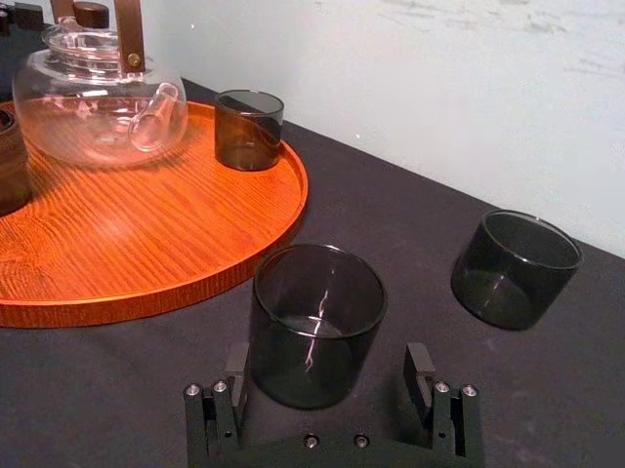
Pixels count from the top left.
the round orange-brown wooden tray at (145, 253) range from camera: 27 centimetres.
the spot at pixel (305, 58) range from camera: 48 centimetres.
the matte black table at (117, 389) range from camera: 19 centimetres.
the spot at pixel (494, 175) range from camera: 42 centimetres.
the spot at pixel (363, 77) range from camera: 45 centimetres.
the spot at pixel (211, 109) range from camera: 47 centimetres.
